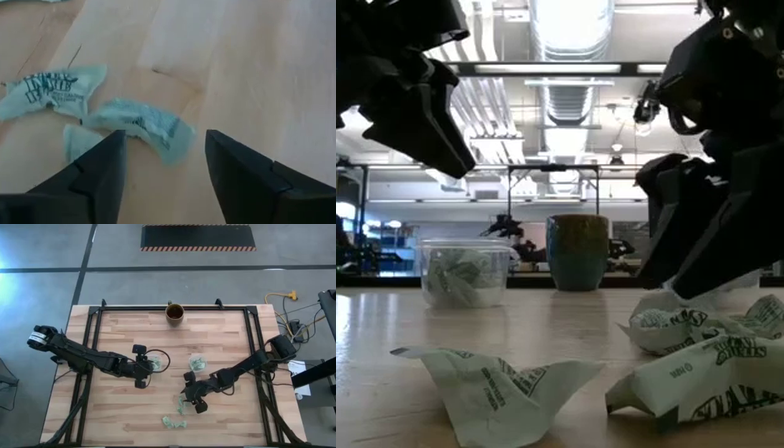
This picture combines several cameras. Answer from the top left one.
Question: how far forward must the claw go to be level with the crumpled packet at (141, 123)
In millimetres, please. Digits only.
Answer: 13

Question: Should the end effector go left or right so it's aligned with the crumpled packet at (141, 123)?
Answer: left

